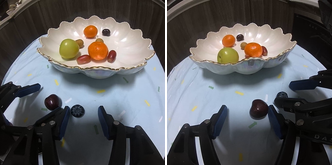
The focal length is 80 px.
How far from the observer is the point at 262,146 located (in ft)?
0.27

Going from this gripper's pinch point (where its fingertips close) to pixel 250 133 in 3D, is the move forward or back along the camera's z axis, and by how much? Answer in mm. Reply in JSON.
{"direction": "back", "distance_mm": 32}

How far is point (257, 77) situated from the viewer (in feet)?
0.54

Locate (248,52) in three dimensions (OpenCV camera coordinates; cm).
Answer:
(-0.3, -7.1, 17.4)

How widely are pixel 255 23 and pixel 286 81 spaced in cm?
49.0

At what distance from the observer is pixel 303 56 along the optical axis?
202 mm

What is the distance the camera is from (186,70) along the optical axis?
0.20 m

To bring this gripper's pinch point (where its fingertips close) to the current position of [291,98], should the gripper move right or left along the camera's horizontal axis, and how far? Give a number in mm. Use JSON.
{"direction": "right", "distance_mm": 59}

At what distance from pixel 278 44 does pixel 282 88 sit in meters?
0.15

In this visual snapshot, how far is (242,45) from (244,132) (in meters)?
0.22

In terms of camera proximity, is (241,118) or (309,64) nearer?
(241,118)

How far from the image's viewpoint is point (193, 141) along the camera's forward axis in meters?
0.05

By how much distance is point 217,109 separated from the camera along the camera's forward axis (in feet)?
0.40

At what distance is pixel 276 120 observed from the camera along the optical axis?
77 mm

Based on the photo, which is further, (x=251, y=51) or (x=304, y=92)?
(x=251, y=51)

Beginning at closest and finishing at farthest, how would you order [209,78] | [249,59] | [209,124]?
1. [209,124]
2. [249,59]
3. [209,78]

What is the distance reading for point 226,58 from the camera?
145 mm

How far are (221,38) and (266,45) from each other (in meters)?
0.17

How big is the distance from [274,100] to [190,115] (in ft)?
0.53

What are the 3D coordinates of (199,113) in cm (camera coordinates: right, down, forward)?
(-9.4, 5.7, 11.4)

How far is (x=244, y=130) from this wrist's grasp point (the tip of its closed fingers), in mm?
41

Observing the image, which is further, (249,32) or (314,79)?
(249,32)

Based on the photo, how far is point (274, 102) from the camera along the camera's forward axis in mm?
120

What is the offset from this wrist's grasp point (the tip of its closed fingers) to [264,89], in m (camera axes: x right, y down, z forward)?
(0.032, -0.029, 0.016)

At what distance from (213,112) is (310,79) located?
173 millimetres

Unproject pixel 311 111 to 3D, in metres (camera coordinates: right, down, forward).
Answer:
(0.061, 0.027, 0.054)

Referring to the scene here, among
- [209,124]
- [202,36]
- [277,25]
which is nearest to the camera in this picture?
[209,124]
